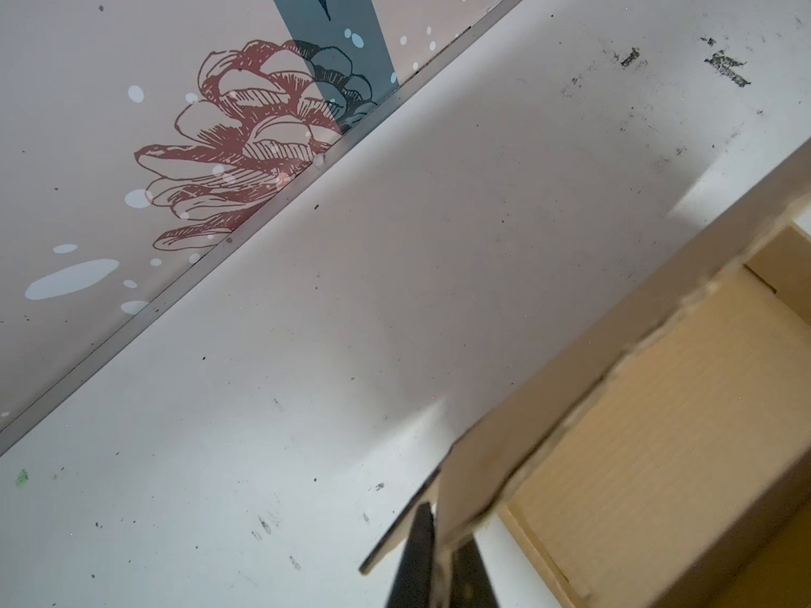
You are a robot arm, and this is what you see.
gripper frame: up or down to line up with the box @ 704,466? down
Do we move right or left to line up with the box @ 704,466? right
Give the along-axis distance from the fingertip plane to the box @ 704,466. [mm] 129
